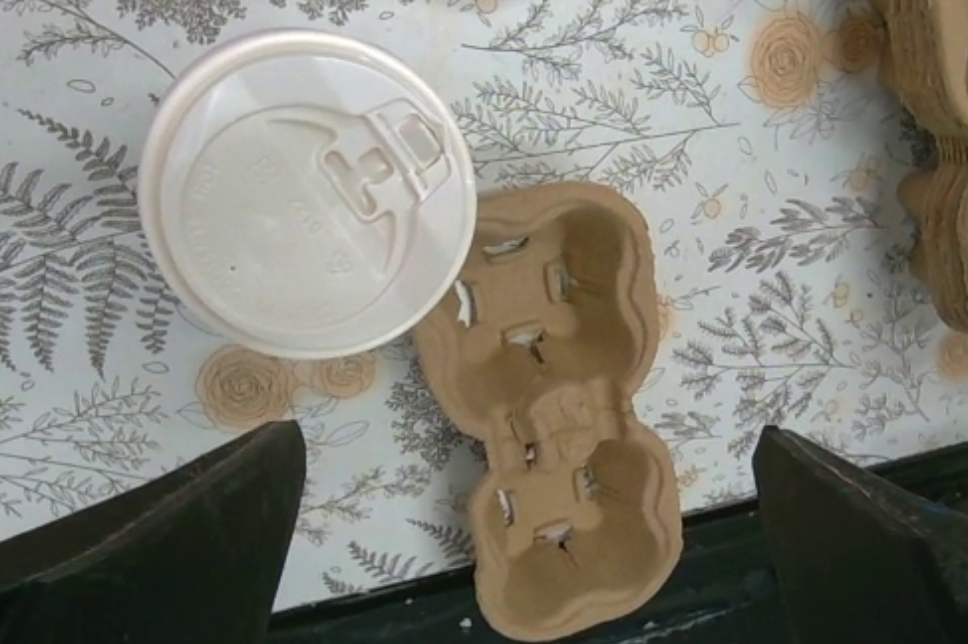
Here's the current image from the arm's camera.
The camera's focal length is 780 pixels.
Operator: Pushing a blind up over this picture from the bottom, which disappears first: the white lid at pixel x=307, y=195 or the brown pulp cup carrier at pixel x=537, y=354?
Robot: the brown pulp cup carrier
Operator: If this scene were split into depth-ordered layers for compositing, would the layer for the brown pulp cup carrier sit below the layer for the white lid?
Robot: yes
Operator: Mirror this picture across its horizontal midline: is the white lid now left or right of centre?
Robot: left
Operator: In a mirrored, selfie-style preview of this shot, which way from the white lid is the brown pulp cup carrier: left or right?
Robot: left
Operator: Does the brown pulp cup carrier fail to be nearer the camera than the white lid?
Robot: yes
